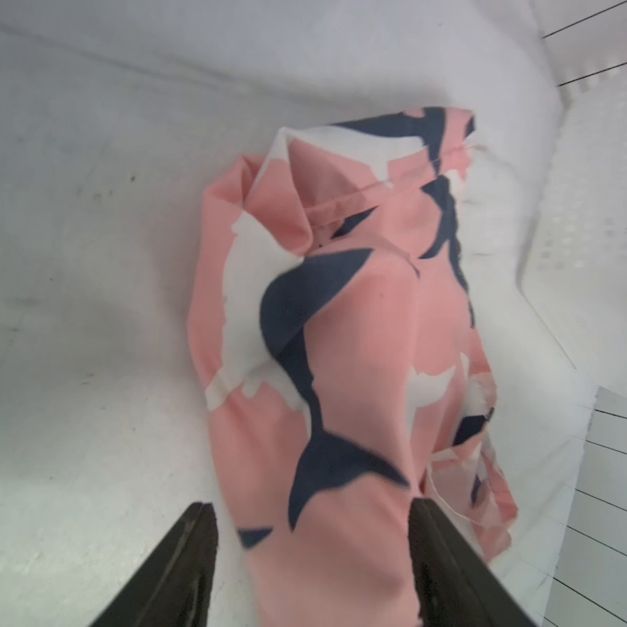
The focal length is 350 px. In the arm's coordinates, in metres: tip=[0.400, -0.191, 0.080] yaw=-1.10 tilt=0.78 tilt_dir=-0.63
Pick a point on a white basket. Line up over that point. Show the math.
White basket: pixel (622, 259)
Where the gripper would land: (215, 448)
Gap right in the image ≈ 0.276 m
Gap up in the image ≈ 0.062 m
Image right, in the arm's axes = (cos(yaw), sin(yaw)) = (cos(-1.10), sin(-1.10)) = (0.454, -0.891)
Image up, in the arm's axes = (-sin(yaw), cos(yaw)) = (0.891, 0.454)
Move = gap right · image right + gap up · image up = 0.276 · (0.454, -0.891) + 0.062 · (0.891, 0.454) = (0.181, -0.218) m
New position = tip + move = (0.400, -0.191) + (0.181, -0.218) = (0.581, -0.409) m
Distance to move = √(0.181² + (-0.218)²) = 0.283 m
Lined up before moving (within 0.02 m)? 0.283 ≥ 0.02, so no
